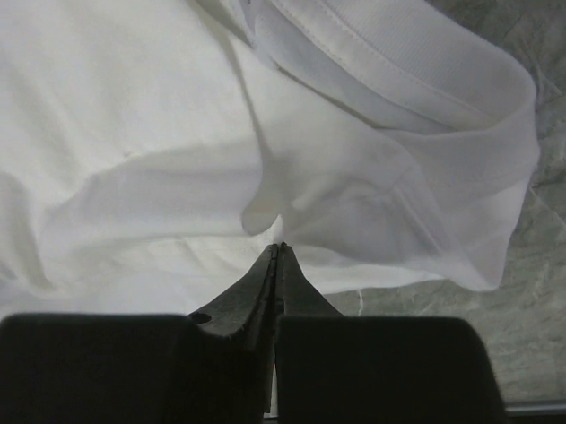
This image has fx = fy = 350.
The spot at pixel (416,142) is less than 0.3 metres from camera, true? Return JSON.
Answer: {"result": true}
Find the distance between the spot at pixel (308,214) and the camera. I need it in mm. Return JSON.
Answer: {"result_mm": 155}
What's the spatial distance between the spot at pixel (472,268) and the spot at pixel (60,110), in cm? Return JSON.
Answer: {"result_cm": 18.9}
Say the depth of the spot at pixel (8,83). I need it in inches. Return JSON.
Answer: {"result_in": 5.6}
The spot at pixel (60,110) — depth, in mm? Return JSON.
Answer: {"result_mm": 147}
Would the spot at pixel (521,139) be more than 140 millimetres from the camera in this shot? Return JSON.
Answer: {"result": false}
